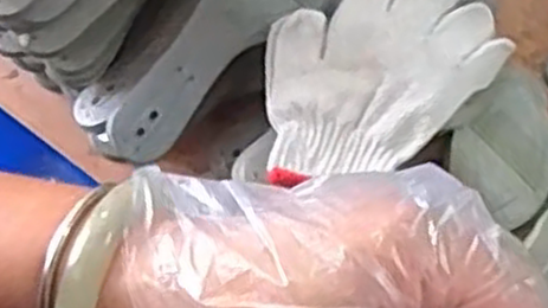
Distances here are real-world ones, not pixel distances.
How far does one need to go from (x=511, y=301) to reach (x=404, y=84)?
378 millimetres

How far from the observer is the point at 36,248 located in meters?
0.293

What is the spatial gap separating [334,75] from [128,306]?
0.394 m

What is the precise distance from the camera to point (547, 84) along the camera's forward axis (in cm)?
78.9

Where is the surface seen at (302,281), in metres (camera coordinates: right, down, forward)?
(0.008, 0.037, 0.261)

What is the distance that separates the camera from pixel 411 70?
633 mm

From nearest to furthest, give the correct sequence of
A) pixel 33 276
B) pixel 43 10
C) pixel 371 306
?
1. pixel 371 306
2. pixel 33 276
3. pixel 43 10

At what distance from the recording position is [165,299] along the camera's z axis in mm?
272

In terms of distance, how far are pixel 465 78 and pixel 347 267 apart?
0.404 metres

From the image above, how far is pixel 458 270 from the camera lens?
26.8 centimetres

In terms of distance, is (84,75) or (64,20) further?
(84,75)

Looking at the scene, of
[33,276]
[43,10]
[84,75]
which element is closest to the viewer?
[33,276]

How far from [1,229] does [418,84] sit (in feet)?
1.300

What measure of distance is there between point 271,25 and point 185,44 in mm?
68

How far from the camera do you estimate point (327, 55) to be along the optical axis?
0.652 metres

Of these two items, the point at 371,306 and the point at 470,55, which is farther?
the point at 470,55

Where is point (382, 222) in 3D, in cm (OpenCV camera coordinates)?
(3.2, 2.0, 27.1)

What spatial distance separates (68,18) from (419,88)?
261 millimetres

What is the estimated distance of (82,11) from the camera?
652 mm

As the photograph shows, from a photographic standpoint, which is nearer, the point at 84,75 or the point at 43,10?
the point at 43,10

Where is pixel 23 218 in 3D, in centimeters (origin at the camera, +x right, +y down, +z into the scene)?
(-8.5, 2.2, 29.8)

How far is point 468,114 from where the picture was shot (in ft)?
2.130

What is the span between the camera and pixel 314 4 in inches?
27.01
